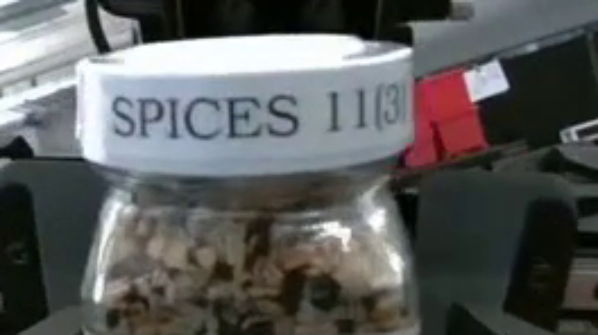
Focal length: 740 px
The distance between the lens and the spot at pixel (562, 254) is 5.6 in.
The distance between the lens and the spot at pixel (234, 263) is 3.4 in.
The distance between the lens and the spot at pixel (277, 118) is 3.3 in.
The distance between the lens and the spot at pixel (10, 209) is 5.7 in.
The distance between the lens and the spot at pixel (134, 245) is 3.4 in.
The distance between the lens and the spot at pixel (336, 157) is 3.4 in.
